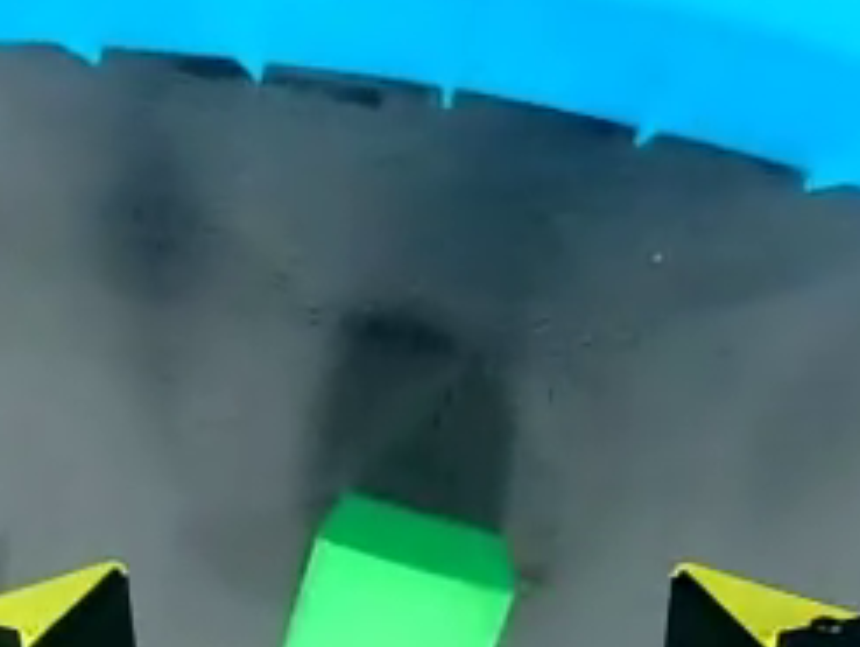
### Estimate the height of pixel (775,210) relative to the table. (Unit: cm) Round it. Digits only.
0

